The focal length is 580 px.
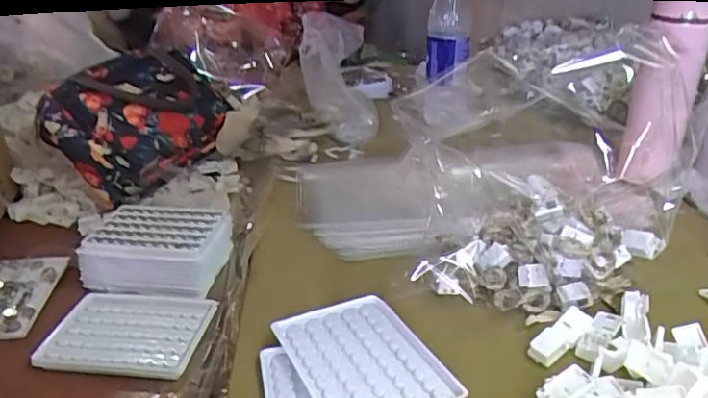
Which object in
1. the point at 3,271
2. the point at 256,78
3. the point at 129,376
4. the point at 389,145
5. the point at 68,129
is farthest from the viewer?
the point at 256,78

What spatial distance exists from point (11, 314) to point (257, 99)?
1.975 ft

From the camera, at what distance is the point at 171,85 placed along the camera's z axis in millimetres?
822

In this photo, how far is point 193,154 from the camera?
78.1 centimetres

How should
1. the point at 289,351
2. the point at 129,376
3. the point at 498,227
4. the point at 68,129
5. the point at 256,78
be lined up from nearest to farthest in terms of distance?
1. the point at 289,351
2. the point at 129,376
3. the point at 498,227
4. the point at 68,129
5. the point at 256,78

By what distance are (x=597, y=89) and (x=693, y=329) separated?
0.509 meters

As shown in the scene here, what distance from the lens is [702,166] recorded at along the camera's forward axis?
63.0 cm

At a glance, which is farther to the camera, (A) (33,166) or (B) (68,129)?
(A) (33,166)

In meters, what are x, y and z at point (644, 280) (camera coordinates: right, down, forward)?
(0.279, 0.078, 0.558)

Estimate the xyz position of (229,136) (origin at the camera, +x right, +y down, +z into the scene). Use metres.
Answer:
(-0.180, -0.091, 0.837)

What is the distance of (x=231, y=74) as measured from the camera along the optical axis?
43.78 inches

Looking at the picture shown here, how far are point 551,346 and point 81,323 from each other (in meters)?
0.404

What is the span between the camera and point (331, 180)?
27.80 inches

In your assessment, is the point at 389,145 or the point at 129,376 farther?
the point at 389,145

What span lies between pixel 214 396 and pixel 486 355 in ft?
0.705

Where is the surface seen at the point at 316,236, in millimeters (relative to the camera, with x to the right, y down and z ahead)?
(-38, 38, 580)

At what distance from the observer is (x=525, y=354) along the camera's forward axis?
43.3 centimetres

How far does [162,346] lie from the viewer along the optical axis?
0.496 m

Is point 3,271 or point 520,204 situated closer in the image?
point 520,204

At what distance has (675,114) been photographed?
69.5 cm

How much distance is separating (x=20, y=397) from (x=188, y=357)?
0.136 m

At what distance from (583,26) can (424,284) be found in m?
0.966

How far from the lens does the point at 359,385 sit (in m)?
0.395
